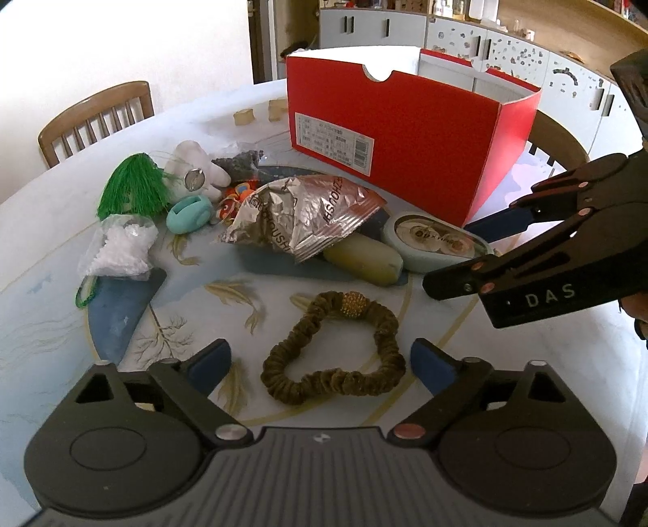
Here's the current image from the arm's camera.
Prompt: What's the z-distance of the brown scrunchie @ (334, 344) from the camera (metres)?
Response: Maybe 0.159 m.

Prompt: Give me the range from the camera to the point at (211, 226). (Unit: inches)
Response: Its depth is about 8.8 in.

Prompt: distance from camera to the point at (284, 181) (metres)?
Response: About 0.180 m from the camera.

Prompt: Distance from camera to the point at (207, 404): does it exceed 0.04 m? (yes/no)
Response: yes

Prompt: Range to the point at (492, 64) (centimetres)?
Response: Around 124.6 cm.

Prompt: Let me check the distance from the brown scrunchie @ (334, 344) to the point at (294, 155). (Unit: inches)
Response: They're about 8.8 in apart.

